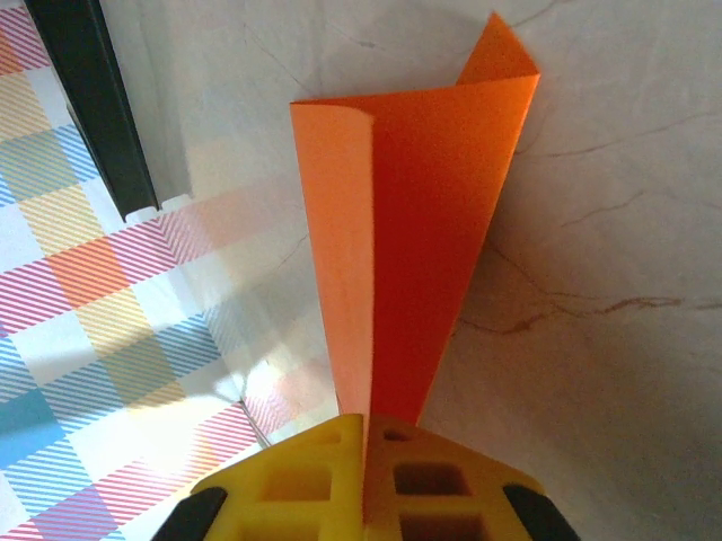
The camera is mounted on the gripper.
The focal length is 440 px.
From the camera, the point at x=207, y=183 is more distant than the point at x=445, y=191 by 7.5 inches.
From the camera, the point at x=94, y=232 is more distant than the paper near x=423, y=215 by 24.1 inches.
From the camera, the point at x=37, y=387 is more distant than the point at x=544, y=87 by 23.4 inches.
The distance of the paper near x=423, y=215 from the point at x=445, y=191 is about 0.2 inches.
